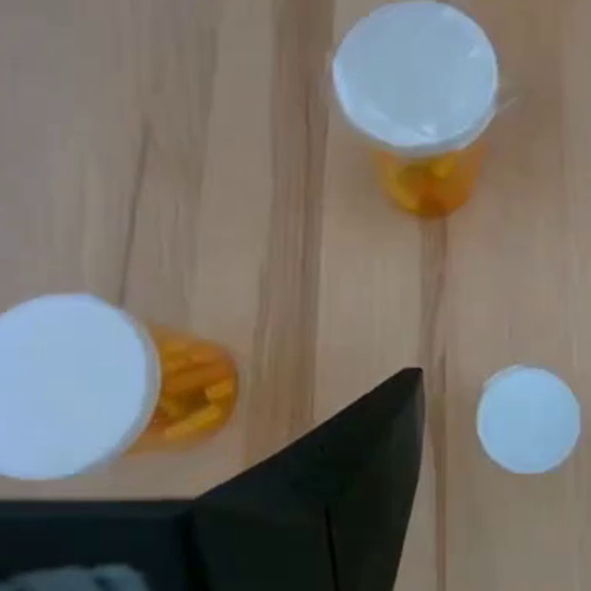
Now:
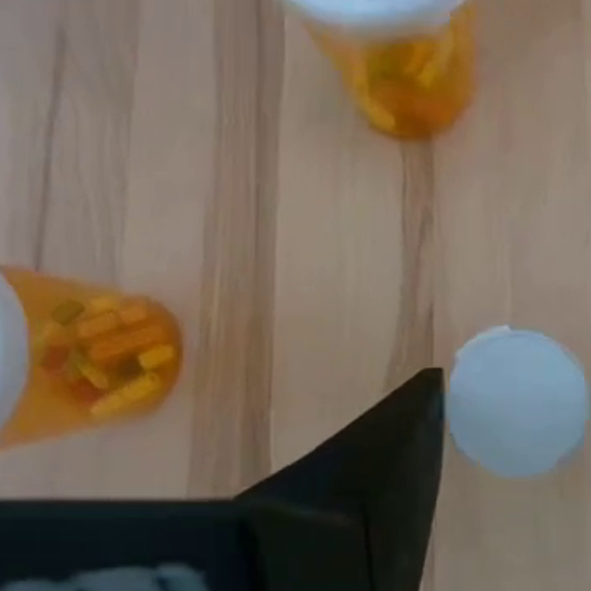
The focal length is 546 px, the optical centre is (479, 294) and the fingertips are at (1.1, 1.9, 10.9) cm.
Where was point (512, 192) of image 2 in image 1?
[509, 260]
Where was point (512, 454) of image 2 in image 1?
[524, 454]
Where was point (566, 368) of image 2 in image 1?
[563, 394]
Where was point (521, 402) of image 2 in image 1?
[529, 416]
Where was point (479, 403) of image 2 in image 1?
[498, 418]
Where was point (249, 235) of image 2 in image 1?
[296, 292]
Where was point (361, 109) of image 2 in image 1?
[391, 194]
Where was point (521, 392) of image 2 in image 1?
[529, 409]
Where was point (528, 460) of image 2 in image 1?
[535, 462]
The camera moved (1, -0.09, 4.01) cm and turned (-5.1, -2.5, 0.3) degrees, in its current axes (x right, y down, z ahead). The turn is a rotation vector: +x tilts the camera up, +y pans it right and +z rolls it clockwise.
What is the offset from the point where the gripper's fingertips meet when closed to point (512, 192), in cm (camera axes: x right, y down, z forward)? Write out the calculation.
Match in image 1: (509, 260)
Lens distortion: small
Without the rotation = (509, 260) rotated by (5.1, 2.5, -0.3) degrees = (533, 210)
Parallax in x = 533 - 512 = 21 px
Pixels from centre = 533 - 479 = 54 px
Depth = (focal length * move right - pixels from centre * move ahead) / parallax = (546 * 1 - 54 * 4.01) / 21 = (546 - 216.54) / 21 = 329.46 / 21 = 15.7 cm
Right of the camera = (x - centre x) * depth / focal length = (512 - 479) * 15.7 / 546 = 0.9 cm
Down from the camera = (y - centre y) * depth / focal length = (192 - 294) * 15.7 / 546 = -2.9 cm
Offset = (right, down, depth) - fingertips = (0.9, -2.9, 15.7) - (1.1, 1.9, 10.9) = (-0.2, -4.8, 4.8) cm
Between the fingers? no
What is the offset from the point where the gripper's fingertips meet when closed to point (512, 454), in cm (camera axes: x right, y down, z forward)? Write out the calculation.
Match in image 1: (524, 454)
Lens distortion: small
Without the rotation = (524, 454) rotated by (5.1, 2.5, -0.3) degrees = (548, 403)
Parallax in y = 403 - 454 = -51 px
Pixels from centre = 403 - 294 = 109 px
Depth = (focal length * move down - pixels from centre * move ahead) / parallax = (546 * (-0.09) - 109 * 4.01) / (-51) = (-49.14 - 437.09) / (-51) = -486.23 / (-51) = 9.5 cm
Right of the camera = (x - centre x) * depth / focal length = (512 - 479) * 9.5 / 546 = 0.6 cm
Down from the camera = (y - centre y) * depth / focal length = (454 - 294) * 9.5 / 546 = 2.8 cm
Offset = (right, down, depth) - fingertips = (0.6, 2.8, 9.5) - (1.1, 1.9, 10.9) = (-0.5, 0.9, -1.4) cm
Between the fingers? yes
